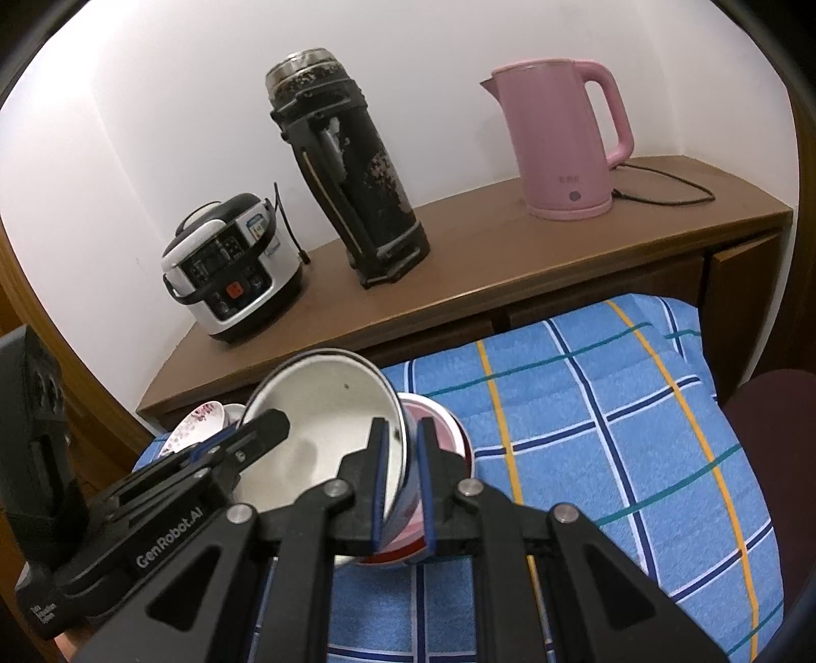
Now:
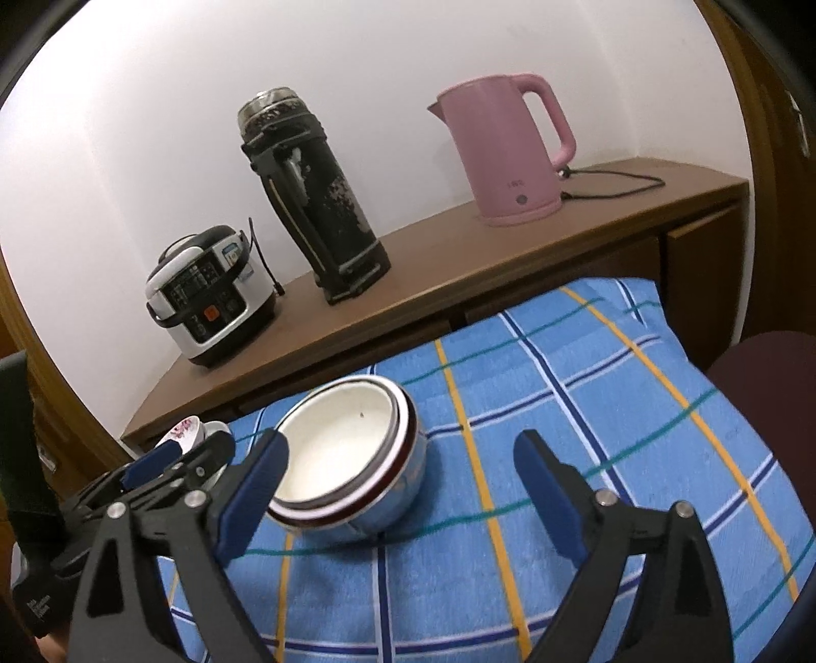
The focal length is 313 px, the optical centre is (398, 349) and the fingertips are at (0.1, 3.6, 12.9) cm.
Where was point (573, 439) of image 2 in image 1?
[608, 478]
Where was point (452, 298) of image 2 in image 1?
[497, 301]
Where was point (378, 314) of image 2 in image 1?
[418, 311]
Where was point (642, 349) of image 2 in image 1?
[682, 390]
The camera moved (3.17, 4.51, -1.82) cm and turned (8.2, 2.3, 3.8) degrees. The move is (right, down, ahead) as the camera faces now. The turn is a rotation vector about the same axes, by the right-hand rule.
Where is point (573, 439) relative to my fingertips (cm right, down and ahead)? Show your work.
Same point in image 1: (608, 478)
Lens distortion: too large to triangulate
Depth ≈ 18.3 cm
Right of the camera ≈ 12.0 cm
Down from the camera ≈ 6.2 cm
From the fingertips = (right, down, depth) − fingertips = (12.0, 6.2, 18.3) − (0.1, 3.6, 12.9) = (11.9, 2.6, 5.4) cm
Would closing now pinch that exact spot? no
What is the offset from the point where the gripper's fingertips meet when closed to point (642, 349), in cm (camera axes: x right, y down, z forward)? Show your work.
Same point in image 1: (682, 390)
Lens distortion: too large to triangulate
Depth ≈ 20.2 cm
Right of the camera ≈ 20.4 cm
Down from the camera ≈ 0.0 cm
From the fingertips = (right, down, depth) − fingertips = (20.4, 0.0, 20.2) − (0.1, 3.6, 12.9) = (20.3, -3.6, 7.3) cm
Would closing now pinch that exact spot? no
